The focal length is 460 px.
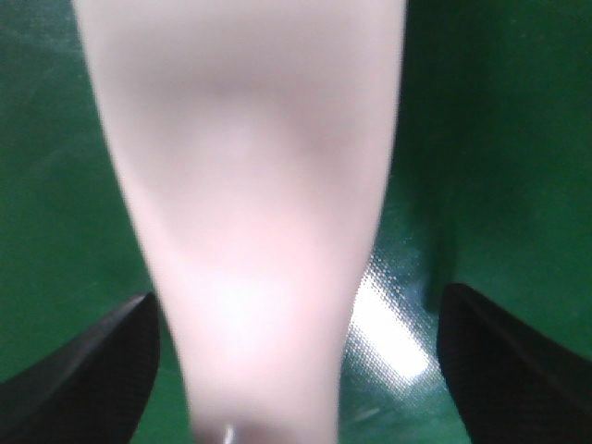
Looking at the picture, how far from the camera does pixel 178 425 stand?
0.566ft

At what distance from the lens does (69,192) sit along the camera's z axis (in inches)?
5.22

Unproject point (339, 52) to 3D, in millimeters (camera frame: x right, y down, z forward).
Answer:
(7, -24, 72)

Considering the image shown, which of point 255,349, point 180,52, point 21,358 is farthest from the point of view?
point 21,358

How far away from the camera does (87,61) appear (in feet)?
0.386

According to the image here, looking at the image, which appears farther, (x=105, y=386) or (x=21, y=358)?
(x=21, y=358)

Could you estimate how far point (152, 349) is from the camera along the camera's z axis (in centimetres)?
11.4

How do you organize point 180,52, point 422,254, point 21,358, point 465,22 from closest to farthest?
point 180,52, point 465,22, point 422,254, point 21,358

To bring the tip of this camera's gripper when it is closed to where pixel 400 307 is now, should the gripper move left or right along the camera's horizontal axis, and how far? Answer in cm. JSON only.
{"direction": "right", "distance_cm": 3.2}

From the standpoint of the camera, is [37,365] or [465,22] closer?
[37,365]

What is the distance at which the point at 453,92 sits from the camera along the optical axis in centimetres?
11.8

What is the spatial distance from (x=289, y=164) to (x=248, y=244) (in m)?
0.016

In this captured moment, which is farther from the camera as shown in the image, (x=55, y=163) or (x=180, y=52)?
(x=55, y=163)

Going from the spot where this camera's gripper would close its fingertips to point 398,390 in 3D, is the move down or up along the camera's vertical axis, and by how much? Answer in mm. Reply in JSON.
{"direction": "down", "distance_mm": 34}

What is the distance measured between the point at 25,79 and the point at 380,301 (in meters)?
0.118

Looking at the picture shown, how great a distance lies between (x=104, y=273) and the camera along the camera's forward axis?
144 millimetres

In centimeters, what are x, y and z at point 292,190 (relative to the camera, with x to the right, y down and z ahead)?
(-0.1, -0.3, 7.9)

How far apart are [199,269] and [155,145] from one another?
0.94 inches

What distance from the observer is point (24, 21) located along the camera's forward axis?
114mm

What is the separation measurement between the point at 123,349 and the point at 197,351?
0.016 metres

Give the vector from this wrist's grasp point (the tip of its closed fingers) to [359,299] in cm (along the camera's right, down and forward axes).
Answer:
(1.9, -0.1, 2.4)

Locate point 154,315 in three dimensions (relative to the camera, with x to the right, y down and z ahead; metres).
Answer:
(-0.037, 0.028, 0.120)

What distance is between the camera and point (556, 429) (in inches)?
2.83

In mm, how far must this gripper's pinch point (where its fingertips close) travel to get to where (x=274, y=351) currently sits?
30

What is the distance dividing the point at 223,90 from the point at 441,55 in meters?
0.068

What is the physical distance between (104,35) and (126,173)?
2.3cm

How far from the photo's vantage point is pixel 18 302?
0.149 meters
